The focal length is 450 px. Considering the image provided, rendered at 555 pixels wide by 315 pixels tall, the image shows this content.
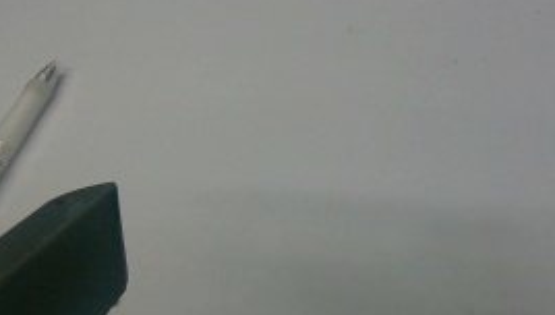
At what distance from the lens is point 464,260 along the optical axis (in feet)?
0.46

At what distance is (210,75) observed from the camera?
21.6 centimetres

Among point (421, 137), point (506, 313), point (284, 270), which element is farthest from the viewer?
point (421, 137)

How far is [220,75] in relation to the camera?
21.5 cm

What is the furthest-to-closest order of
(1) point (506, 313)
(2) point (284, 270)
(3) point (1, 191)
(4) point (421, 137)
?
(3) point (1, 191), (4) point (421, 137), (2) point (284, 270), (1) point (506, 313)

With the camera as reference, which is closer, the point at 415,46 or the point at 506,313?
the point at 506,313

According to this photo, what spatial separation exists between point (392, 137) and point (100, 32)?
174mm

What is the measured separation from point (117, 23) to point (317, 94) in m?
0.13

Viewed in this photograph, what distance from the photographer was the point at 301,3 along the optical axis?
0.24m

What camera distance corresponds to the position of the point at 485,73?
0.608ft

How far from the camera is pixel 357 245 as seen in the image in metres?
0.15

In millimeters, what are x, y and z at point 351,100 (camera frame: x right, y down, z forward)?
(31, -24, 190)

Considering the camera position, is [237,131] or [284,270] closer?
[284,270]

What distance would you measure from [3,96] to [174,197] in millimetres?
125

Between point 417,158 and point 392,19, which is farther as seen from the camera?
point 392,19

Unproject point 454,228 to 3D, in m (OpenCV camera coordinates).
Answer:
(0.060, 0.024, 0.148)

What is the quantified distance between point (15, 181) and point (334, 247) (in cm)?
14.1

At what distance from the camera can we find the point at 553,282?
0.13 metres

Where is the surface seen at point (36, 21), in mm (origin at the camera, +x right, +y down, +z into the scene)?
(-142, -80, 274)

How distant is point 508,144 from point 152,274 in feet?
0.45

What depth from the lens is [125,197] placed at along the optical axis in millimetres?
181

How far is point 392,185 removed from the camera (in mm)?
162

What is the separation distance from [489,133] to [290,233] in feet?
0.28
